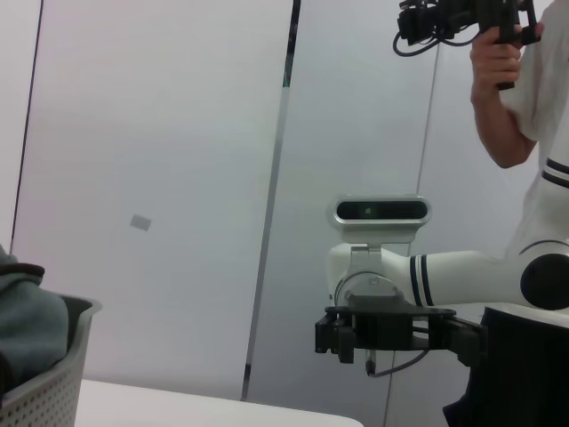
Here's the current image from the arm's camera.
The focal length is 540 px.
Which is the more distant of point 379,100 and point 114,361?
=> Point 379,100
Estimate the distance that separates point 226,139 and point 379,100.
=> 644 millimeters
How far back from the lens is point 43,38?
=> 867 millimeters
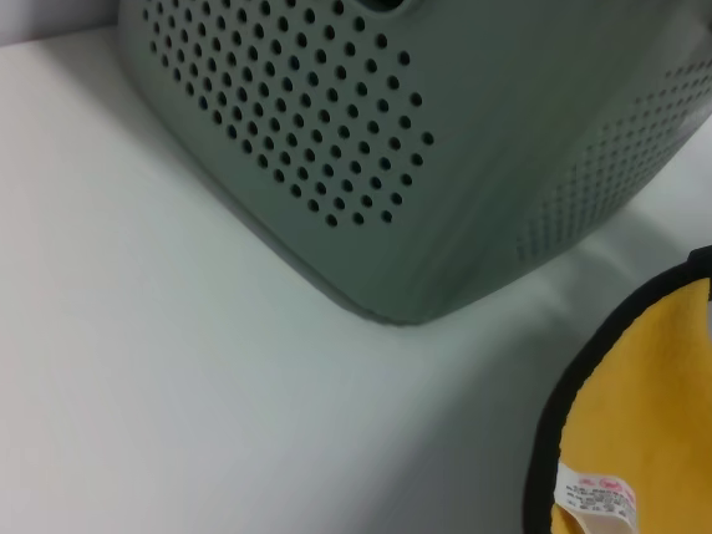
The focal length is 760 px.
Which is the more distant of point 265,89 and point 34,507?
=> Point 265,89
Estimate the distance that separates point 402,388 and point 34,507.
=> 153 millimeters
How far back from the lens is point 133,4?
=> 360 millimeters
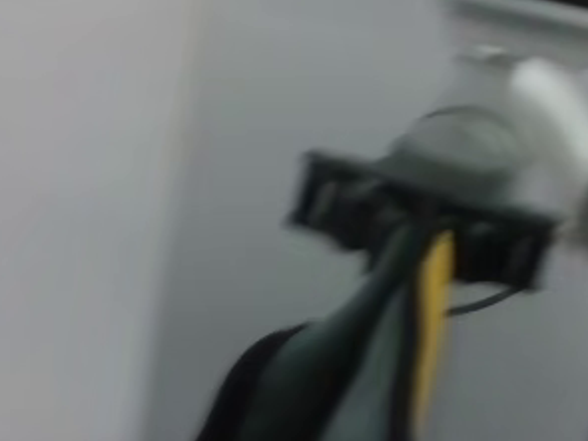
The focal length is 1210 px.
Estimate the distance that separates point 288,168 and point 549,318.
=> 379 millimeters
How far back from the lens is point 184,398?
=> 1445 millimeters
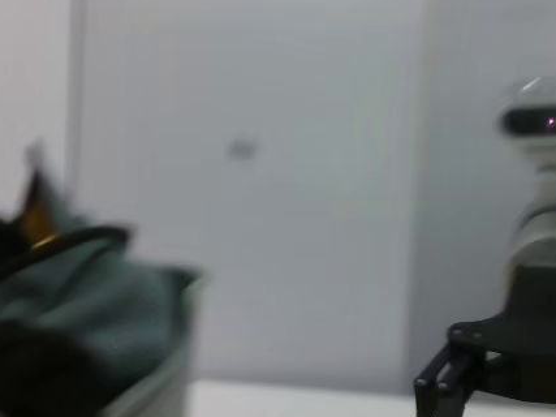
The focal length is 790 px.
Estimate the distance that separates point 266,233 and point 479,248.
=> 591 millimeters
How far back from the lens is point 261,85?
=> 895 millimeters
